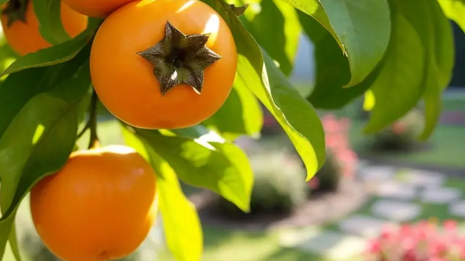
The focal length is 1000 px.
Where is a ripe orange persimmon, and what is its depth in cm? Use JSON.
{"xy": [163, 63], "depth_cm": 49.4}
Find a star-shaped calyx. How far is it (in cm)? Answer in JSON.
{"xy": [180, 59], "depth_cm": 49.6}
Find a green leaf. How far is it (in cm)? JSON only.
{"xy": [28, 162], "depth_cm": 53.4}
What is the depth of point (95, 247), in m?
0.542
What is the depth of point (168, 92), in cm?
49.5
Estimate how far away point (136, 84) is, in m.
0.495
